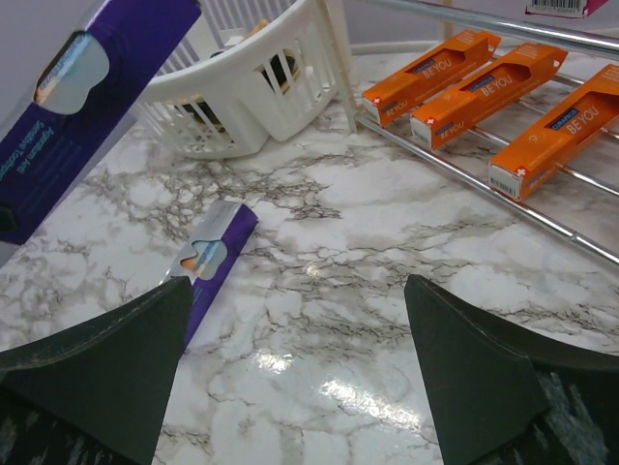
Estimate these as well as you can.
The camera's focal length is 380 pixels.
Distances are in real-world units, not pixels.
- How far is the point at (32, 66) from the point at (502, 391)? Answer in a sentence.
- The Euclidean distance from the point at (32, 66) to the point at (502, 391) measures 84.0 centimetres.
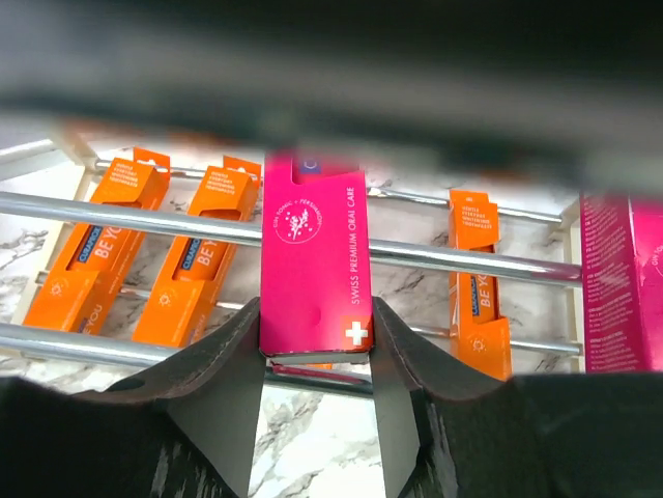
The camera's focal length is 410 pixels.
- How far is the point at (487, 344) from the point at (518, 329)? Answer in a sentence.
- The Euclidean distance from the point at (487, 344) to the point at (518, 329) measures 8.5 centimetres.
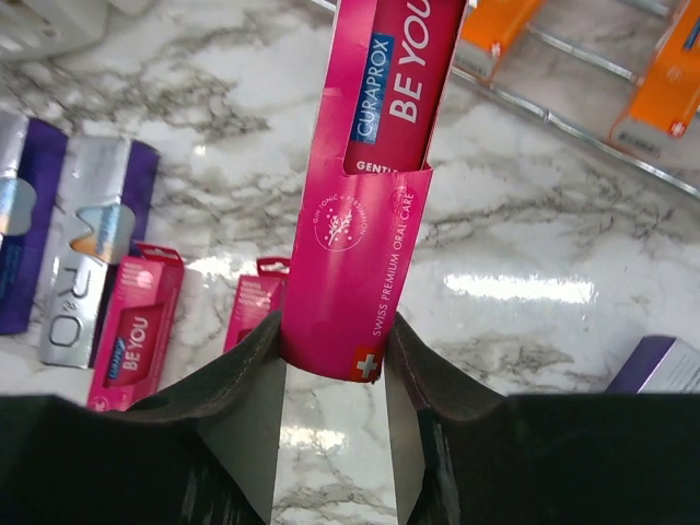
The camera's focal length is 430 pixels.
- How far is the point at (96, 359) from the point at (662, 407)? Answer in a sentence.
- The Euclidean distance from the point at (96, 359) to the point at (662, 407) measures 37.4 centimetres.
